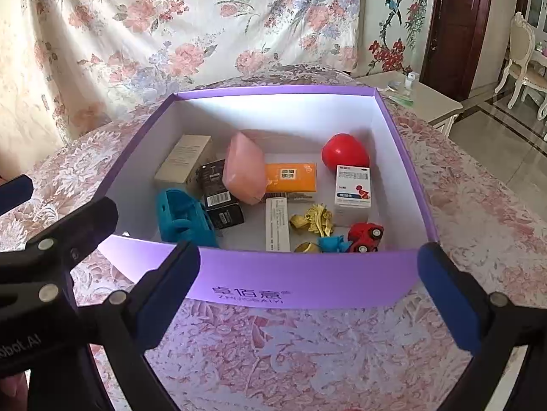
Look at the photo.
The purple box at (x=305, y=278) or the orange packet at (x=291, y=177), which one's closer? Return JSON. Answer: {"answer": "purple box"}
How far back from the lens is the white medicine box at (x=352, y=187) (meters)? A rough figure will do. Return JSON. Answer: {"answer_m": 0.29}
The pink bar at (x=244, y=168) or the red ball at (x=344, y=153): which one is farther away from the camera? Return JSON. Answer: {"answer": "red ball"}
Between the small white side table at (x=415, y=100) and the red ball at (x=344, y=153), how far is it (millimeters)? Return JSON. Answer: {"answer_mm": 895}
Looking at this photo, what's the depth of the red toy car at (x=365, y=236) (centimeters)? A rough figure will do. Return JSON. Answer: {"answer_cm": 25}
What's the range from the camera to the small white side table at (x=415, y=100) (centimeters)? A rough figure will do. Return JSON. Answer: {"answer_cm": 107}
